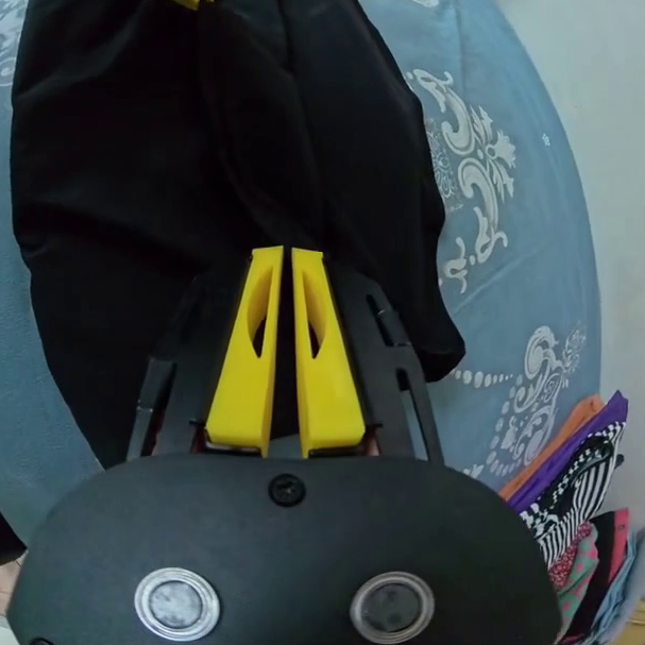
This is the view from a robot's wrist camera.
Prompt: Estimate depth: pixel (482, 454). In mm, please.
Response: About 534 millimetres

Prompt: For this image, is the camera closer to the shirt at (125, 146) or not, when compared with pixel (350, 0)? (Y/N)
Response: Y

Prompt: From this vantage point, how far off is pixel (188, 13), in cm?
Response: About 21.3 centimetres

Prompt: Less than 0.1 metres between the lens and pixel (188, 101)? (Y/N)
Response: N

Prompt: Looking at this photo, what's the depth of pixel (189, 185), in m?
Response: About 0.270 metres

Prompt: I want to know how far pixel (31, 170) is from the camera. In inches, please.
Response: About 7.2 inches

